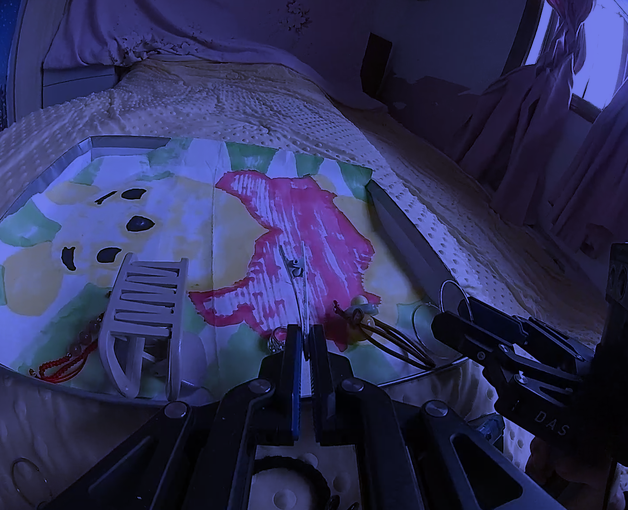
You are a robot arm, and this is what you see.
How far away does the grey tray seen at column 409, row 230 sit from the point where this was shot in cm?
26.4 cm.
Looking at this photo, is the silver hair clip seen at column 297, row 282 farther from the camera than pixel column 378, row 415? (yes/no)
Yes.
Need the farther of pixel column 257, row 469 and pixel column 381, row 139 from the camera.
Pixel column 381, row 139.
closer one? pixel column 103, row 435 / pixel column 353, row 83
Pixel column 103, row 435.
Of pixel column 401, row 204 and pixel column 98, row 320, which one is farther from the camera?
Pixel column 401, row 204.
